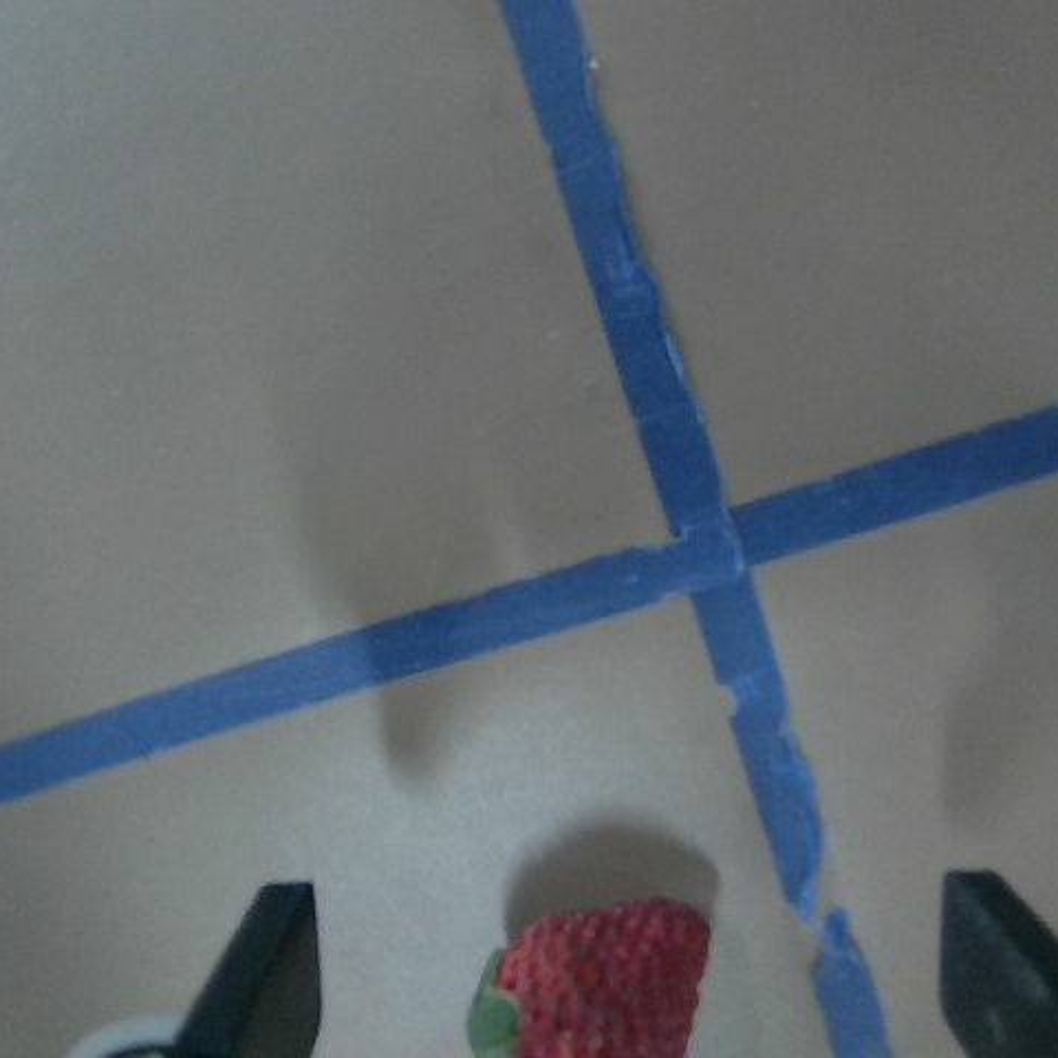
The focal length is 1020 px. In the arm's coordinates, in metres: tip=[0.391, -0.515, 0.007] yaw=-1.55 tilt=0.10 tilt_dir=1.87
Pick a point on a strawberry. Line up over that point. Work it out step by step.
Strawberry: at (594, 981)
Spot straight below the gripper: (623, 901)
Gap right in the picture ~ -0.004 m
Gap up in the picture ~ -0.006 m
Picture right, in the arm's axes = (cos(yaw), sin(yaw)) = (cos(-1.55), sin(-1.55)) = (0.021, -1.000)
Picture up, in the arm's axes = (-sin(yaw), cos(yaw)) = (1.000, 0.021)
Move = gap right * picture right + gap up * picture up = -0.004 * (0.021, -1.000) + (-0.006) * (1.000, 0.021) = (-0.006, 0.004) m
Goal = tip + move = (0.391, -0.515) + (-0.006, 0.004) = (0.385, -0.511) m
Length of the move = sqrt((-0.006)**2 + 0.004**2) = 0.007 m
Lined up already (within 0.02 m)? 0.007 < 0.02, so yes
